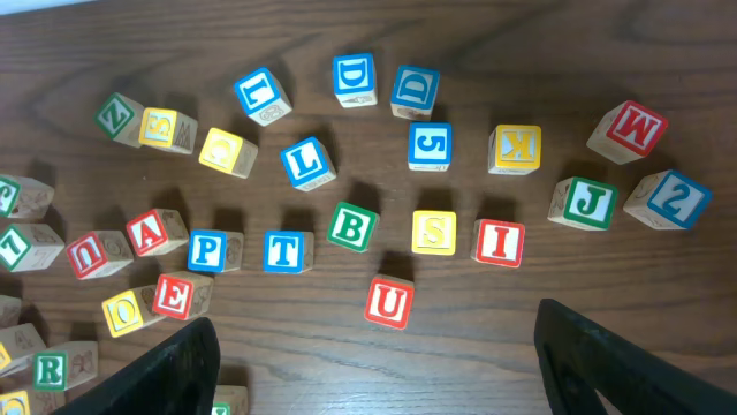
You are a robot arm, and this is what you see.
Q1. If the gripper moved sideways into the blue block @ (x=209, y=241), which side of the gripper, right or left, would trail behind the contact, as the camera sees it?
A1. right

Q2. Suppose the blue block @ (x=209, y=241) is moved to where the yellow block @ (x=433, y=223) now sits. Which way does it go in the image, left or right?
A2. right

